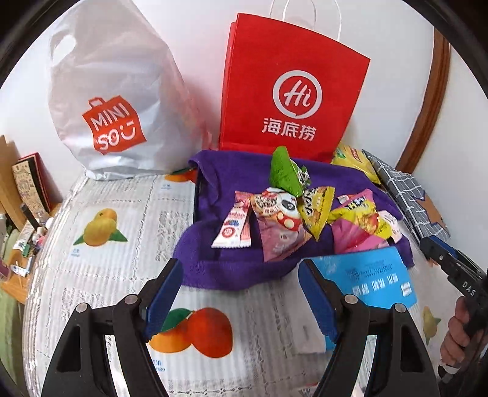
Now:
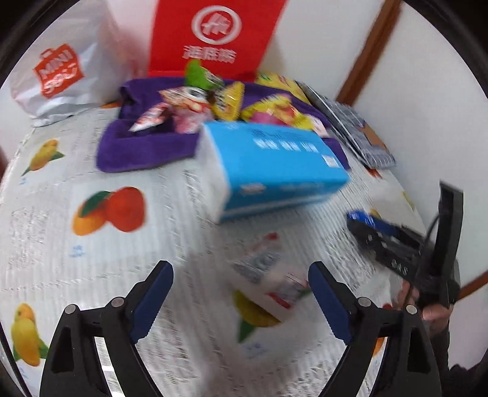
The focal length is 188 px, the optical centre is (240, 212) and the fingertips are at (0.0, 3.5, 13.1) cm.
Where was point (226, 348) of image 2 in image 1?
out of view
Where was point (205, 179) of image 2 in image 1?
[296, 316]
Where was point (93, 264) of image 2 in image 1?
[175, 380]
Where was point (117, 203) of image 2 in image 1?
[201, 326]
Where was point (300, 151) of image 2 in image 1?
[385, 287]
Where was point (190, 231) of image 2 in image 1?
[274, 360]
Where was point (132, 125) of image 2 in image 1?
[215, 238]
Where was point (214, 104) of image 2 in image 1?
[301, 207]
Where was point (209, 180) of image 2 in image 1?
[300, 320]
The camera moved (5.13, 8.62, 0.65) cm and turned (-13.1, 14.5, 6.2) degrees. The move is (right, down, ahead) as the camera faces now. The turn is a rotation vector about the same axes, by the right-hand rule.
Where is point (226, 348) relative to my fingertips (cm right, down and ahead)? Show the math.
Match in image 1: out of view, so can't triangulate
Estimated depth ≈ 11.1 cm
Right of the camera ≈ -1.1 cm
Down from the camera ≈ 10.0 cm
From the fingertips = (right, down, depth) − fingertips = (-1.1, 10.0, 11.1) − (0.0, 3.5, 13.1) = (-1.1, 6.5, -2.0) cm
Between the fingers? no
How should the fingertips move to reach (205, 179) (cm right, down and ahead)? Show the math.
Match in image 1: (296, 316)
Lens distortion: too large to triangulate
Estimated depth ≈ 17.3 cm
Right of the camera = (x − centre x) × depth ÷ focal length = (205 − 240) × 17.3 ÷ 188 = -3.2 cm
Down from the camera = (y − centre y) × depth ÷ focal length = (179 − 212) × 17.3 ÷ 188 = -3.0 cm
From the fingertips = (right, down, depth) − fingertips = (-3.2, -3.0, 17.3) − (0.0, 3.5, 13.1) = (-3.2, -6.5, 4.2) cm
Between the fingers? no
